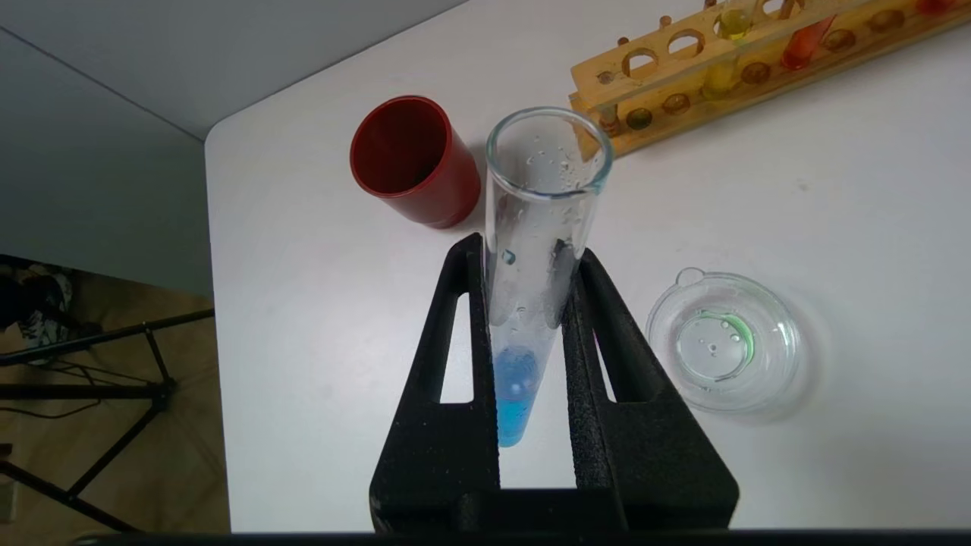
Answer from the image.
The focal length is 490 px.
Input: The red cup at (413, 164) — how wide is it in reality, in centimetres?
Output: Maybe 8.0 cm.
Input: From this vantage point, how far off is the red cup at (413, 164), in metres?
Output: 0.428 m.
